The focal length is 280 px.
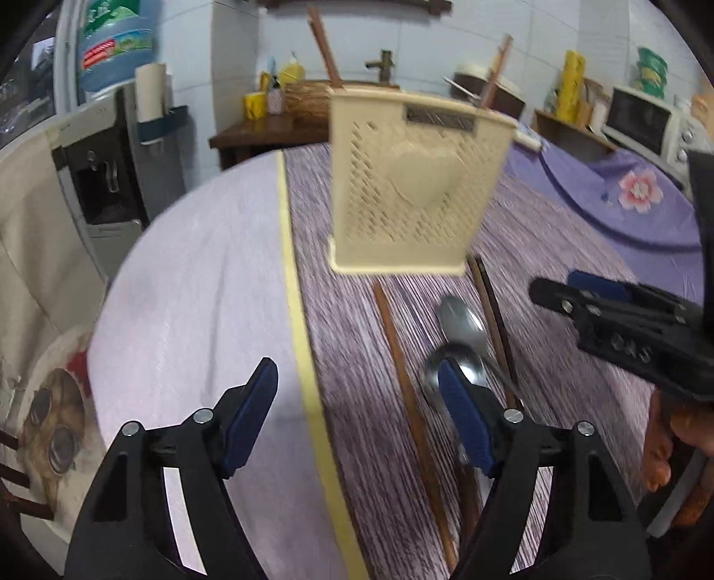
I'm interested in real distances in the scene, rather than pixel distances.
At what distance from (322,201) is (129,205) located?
27.44 inches

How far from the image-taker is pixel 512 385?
174 mm

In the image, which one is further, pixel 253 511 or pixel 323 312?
pixel 323 312

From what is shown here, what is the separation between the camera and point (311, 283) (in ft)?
0.791

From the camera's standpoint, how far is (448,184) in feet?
0.634

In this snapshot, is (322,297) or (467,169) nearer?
(467,169)

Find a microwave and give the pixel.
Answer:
[643,121]

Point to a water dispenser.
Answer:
(111,147)

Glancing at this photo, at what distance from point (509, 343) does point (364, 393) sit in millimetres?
131

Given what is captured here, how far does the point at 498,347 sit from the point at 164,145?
99.7 cm

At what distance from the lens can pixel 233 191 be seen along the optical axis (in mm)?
365

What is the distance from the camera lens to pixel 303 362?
184 millimetres

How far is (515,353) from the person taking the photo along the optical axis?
198 mm

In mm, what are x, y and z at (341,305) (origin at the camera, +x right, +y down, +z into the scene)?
(-13, 13, 225)

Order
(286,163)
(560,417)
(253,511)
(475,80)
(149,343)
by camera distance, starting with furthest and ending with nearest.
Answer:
1. (475,80)
2. (286,163)
3. (149,343)
4. (560,417)
5. (253,511)

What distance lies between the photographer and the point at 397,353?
194mm

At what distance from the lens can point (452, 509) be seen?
11.5cm

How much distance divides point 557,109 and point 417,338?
4.364 feet

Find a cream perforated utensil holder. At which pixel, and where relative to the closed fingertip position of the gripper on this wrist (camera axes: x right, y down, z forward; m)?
(415, 179), offset (0.043, -0.116, 0.058)

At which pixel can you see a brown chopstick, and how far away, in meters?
[402, 379], 0.179 meters

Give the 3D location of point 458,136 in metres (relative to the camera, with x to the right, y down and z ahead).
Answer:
(0.072, -0.108, 0.164)
